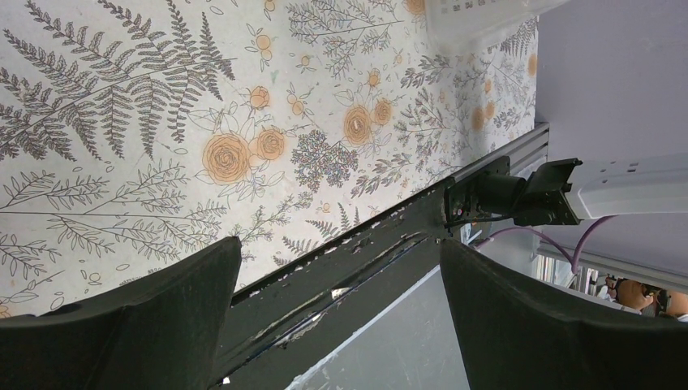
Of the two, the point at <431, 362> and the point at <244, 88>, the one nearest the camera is the point at <244, 88>.
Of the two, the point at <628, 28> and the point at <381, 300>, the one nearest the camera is the point at <381, 300>.
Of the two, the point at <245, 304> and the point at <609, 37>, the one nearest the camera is the point at <245, 304>.
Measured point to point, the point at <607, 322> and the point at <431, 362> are 0.569 meters apart.
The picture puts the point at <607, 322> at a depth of 0.061 meters.
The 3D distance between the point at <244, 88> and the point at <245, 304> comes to 0.186 meters.
